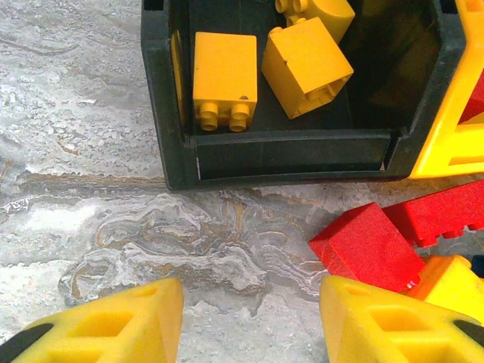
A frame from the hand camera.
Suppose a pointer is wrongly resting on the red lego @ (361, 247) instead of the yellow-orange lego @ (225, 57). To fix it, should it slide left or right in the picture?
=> left
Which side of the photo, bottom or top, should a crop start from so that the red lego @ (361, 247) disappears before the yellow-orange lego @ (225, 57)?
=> bottom
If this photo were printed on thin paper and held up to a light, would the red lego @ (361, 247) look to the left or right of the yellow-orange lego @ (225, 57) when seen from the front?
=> right
